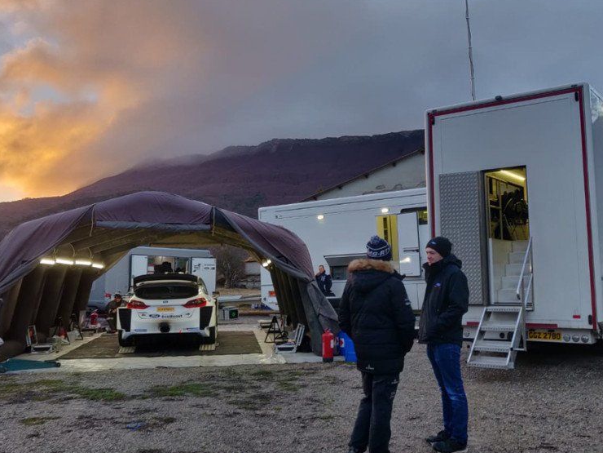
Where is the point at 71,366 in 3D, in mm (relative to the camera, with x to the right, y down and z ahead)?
(-3691, 2249, 9606)

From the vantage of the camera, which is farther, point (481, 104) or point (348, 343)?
point (348, 343)

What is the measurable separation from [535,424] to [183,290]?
739 centimetres

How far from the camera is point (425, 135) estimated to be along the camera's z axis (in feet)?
28.8

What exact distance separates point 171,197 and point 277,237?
78.7 inches

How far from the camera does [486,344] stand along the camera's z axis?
7565 millimetres

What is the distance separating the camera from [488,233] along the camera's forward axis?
27.4ft

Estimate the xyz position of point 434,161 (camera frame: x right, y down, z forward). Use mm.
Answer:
(1966, -961, 8722)

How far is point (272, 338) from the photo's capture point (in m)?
13.8

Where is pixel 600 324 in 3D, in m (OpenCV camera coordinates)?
(3.79, 1.24, 7.47)

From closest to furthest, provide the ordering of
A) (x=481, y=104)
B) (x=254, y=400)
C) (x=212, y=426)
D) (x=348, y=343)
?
(x=212, y=426) < (x=254, y=400) < (x=481, y=104) < (x=348, y=343)

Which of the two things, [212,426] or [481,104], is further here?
[481,104]

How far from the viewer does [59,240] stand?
953 centimetres

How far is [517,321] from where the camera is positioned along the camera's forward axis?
25.0 feet

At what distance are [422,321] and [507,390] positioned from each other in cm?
279

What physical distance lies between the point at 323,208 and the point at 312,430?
11.0m

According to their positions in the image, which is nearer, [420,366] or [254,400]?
[254,400]

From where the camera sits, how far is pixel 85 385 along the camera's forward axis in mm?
7921

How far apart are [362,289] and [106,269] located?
13243 millimetres

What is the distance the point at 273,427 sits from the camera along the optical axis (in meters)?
5.63

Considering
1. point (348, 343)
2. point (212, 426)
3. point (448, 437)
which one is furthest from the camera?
point (348, 343)

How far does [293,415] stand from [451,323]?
7.20ft

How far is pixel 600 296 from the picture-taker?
736 cm
